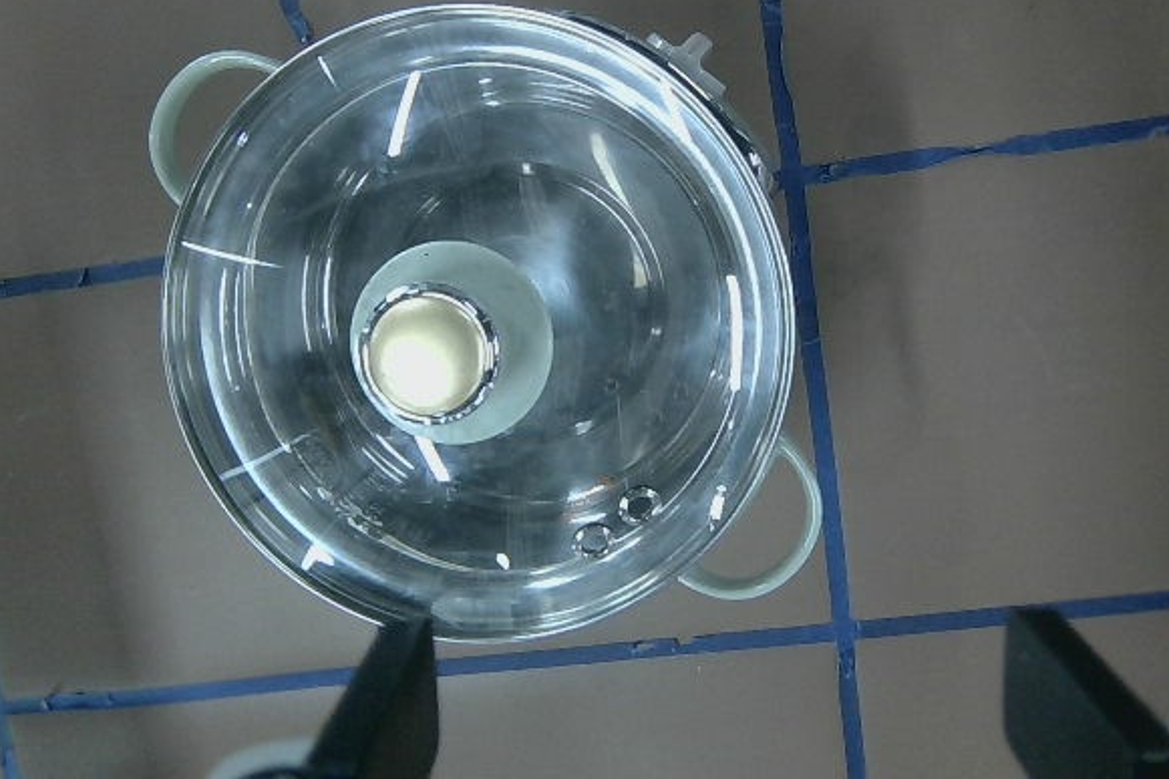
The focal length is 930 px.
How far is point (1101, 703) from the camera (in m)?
0.117
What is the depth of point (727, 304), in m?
0.350
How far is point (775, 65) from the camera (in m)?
0.463
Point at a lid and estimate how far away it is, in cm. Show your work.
Location: (602, 216)
Opposite edges: (437, 7), (519, 640)
Size in pixels = √((519 − 437)² + (640 − 7)²) = 638 px
Physical size ≈ 23.4 cm
Distance = focal length × physical size ÷ size in pixels = 930 × 23.4 ÷ 638 = 34.1 cm
